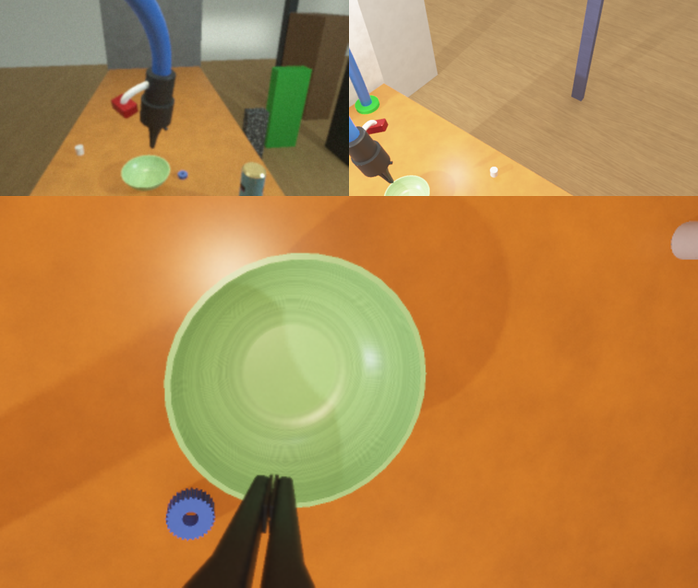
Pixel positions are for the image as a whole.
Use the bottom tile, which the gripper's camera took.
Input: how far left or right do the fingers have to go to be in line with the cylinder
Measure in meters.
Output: 0.26m to the right
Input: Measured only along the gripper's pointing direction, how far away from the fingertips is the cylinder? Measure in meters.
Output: Approximately 0.17m
